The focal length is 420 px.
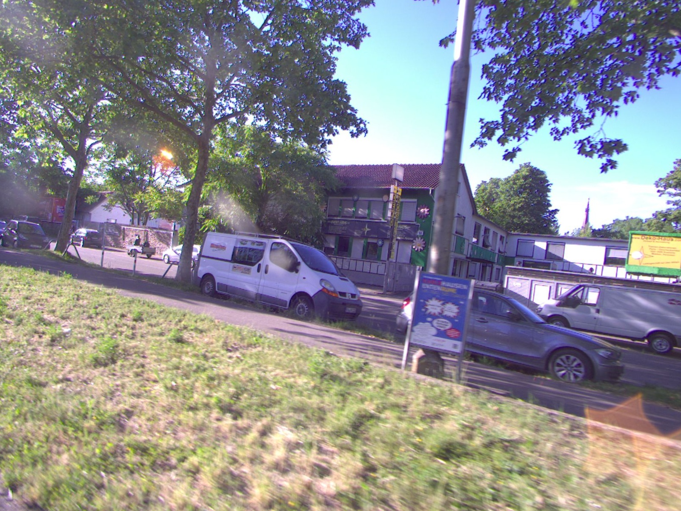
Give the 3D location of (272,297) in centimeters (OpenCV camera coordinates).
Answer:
(-173, 104, 1059)

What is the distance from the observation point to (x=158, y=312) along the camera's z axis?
709cm

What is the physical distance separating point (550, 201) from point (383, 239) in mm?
40274

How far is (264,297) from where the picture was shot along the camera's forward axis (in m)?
10.7

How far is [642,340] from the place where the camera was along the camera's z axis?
1406cm

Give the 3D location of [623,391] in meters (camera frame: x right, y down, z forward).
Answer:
(4.39, 2.03, 6.62)

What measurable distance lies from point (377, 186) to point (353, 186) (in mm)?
2041

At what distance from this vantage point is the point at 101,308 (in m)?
7.07

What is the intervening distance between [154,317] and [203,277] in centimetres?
569

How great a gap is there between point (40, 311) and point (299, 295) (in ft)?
17.7

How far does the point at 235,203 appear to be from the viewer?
2997 centimetres

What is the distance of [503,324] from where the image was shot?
7808mm

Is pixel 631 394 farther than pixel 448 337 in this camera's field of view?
Yes

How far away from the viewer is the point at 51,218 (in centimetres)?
4759

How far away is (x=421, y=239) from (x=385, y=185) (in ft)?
15.4

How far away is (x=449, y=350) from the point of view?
16.6 feet

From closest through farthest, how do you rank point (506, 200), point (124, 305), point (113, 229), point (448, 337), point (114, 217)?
point (448, 337)
point (124, 305)
point (113, 229)
point (114, 217)
point (506, 200)

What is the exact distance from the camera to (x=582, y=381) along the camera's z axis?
6859 millimetres

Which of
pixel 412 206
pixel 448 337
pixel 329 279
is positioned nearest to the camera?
pixel 448 337

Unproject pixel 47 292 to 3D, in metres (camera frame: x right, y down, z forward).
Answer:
(-5.61, 0.68, 7.84)

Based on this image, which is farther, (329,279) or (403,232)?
(403,232)

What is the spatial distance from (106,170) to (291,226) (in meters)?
18.7

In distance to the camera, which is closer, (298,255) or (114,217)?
(298,255)
